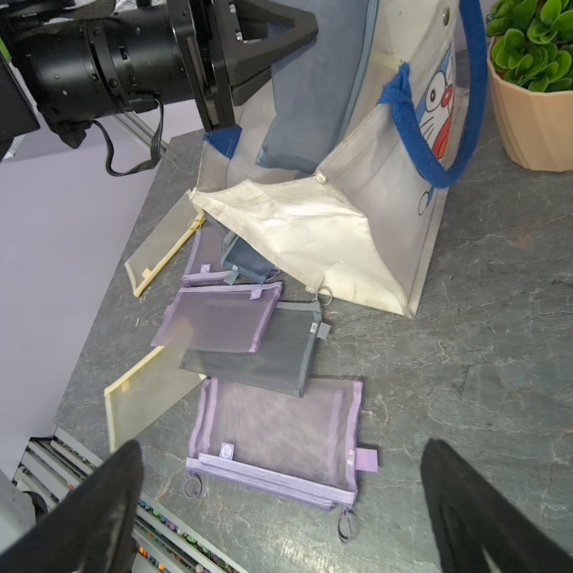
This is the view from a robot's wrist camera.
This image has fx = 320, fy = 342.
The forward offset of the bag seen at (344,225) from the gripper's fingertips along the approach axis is 0.199 m.
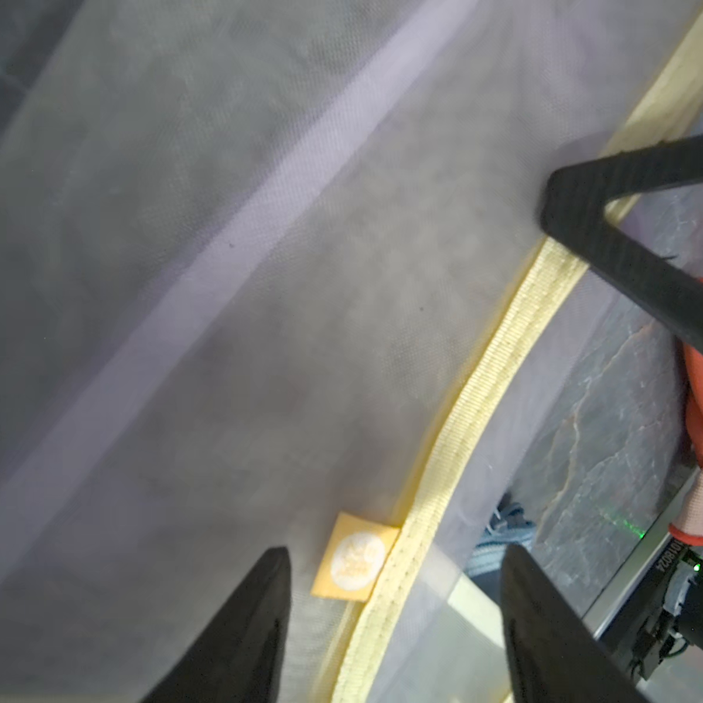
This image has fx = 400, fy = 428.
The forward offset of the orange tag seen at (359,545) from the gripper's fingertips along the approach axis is 0.024 m.
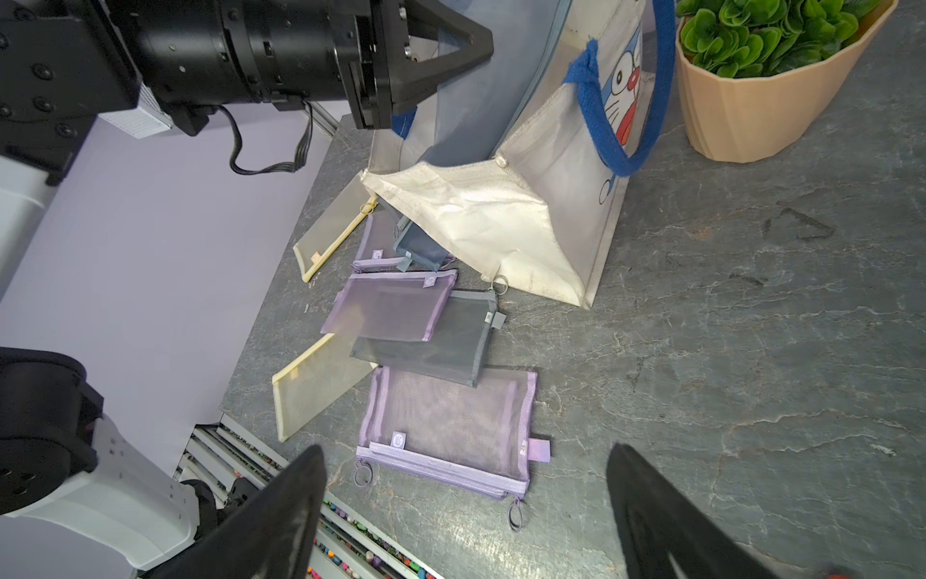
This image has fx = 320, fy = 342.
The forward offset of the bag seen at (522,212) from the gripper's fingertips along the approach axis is 0.199 m.
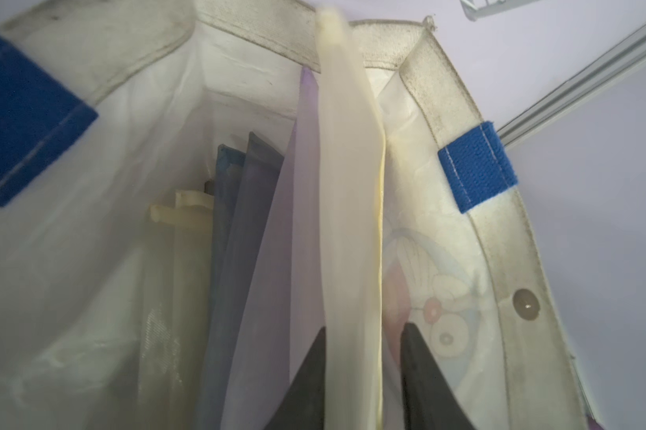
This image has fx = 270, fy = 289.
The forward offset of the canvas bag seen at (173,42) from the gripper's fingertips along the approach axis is 0.061 m.
